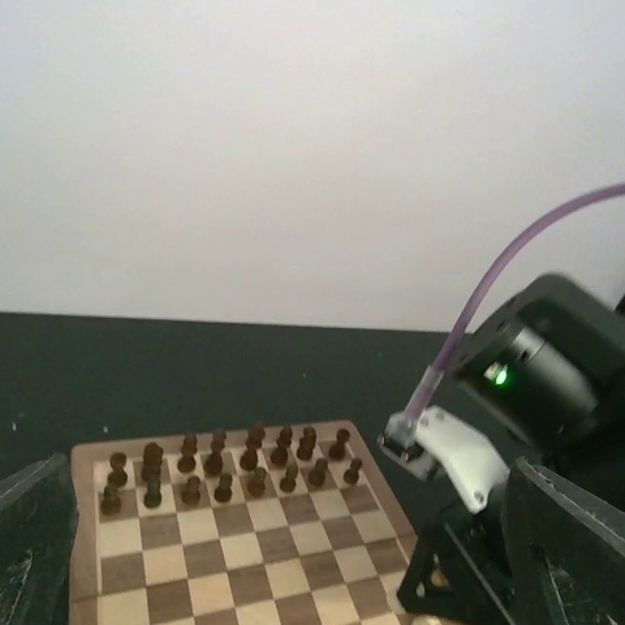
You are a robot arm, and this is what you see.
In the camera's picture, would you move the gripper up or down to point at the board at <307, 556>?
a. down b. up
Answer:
a. down
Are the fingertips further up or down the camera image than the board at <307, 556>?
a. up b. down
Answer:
a. up
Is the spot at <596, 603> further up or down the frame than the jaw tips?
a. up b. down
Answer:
b. down
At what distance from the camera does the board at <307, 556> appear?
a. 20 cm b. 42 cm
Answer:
b. 42 cm
